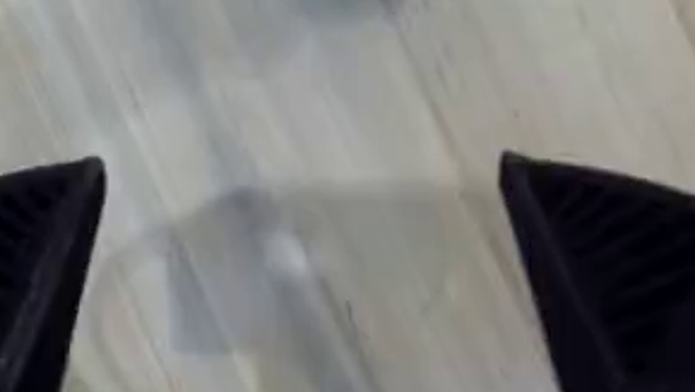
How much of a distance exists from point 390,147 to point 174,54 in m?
0.123

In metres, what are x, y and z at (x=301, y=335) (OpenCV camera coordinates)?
(-0.024, 0.072, 0.467)

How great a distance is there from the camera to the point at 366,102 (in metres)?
0.456

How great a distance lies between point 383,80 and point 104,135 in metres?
0.148

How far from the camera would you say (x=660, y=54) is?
46.0 centimetres

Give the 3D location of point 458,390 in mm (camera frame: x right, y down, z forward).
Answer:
(56, 100, 473)

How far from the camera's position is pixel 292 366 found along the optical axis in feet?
1.538

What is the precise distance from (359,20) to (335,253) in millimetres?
122

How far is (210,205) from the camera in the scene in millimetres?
458

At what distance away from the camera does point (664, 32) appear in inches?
18.07

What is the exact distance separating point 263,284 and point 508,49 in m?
0.177

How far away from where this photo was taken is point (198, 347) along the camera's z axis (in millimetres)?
466

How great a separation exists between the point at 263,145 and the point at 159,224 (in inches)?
2.68

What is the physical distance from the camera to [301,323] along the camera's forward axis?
0.467 m

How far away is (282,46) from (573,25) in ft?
0.495

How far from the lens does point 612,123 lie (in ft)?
1.518

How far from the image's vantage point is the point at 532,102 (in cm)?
46.0

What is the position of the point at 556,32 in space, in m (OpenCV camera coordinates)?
(0.108, -0.085, 0.456)
